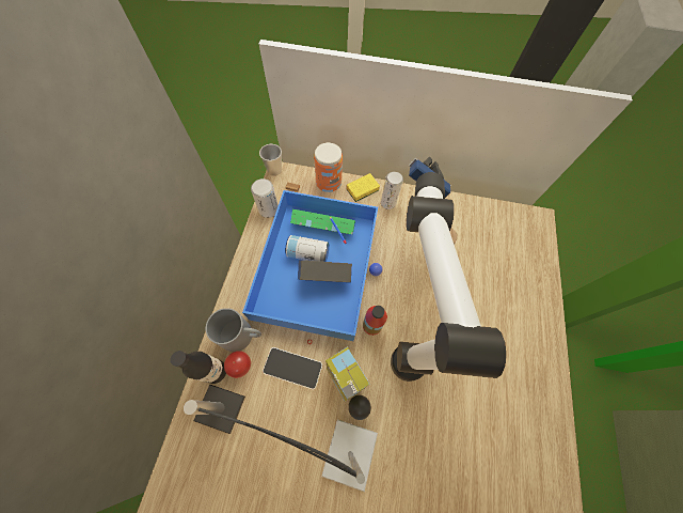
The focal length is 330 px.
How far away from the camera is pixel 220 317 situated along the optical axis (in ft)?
2.82

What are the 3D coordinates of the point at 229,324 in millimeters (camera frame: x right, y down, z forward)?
(-310, 189, 915)

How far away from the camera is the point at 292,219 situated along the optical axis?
102.1cm

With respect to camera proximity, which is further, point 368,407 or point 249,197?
point 249,197

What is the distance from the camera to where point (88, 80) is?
74.4cm

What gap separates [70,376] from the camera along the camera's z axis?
85.3 cm

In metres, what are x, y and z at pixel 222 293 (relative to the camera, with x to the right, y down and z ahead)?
(-0.347, 0.107, 0.958)

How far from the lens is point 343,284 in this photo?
975 millimetres

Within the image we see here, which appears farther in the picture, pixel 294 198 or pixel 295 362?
pixel 294 198

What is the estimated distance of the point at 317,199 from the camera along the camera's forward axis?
1.03 metres

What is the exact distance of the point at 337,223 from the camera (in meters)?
1.01

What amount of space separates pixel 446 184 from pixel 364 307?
1.328 ft

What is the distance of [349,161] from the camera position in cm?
128.1

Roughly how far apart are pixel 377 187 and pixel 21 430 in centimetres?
110.9

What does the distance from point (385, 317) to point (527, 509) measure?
534 millimetres

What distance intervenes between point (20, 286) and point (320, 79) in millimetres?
899

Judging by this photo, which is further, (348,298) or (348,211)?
(348,211)

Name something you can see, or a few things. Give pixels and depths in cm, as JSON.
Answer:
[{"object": "ball", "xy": [360, 407], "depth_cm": 78.4}, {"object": "bottle", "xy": [200, 366], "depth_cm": 71.6}, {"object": "can", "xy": [392, 190], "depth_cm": 100.0}, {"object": "box", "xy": [322, 221], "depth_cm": 101.5}]
